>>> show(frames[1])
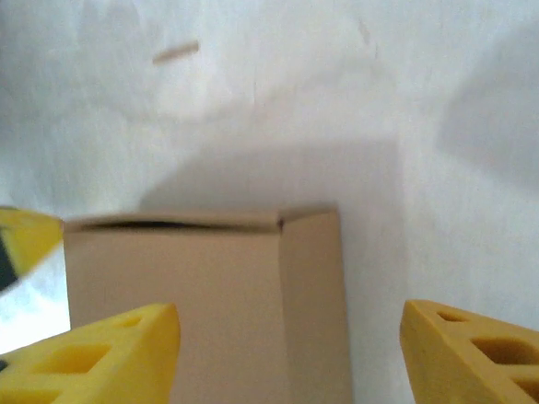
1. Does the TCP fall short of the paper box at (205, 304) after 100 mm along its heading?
No.
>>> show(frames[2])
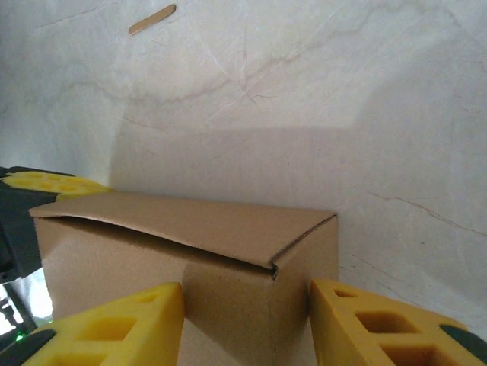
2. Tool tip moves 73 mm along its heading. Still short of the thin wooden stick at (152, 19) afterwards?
Yes.
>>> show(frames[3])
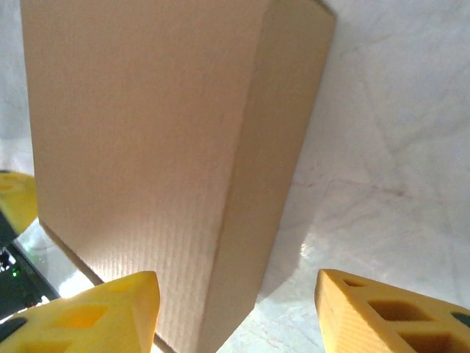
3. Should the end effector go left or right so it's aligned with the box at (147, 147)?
Left.
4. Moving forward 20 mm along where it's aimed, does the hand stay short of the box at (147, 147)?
Yes.
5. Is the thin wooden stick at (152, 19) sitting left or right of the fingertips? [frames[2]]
Left.
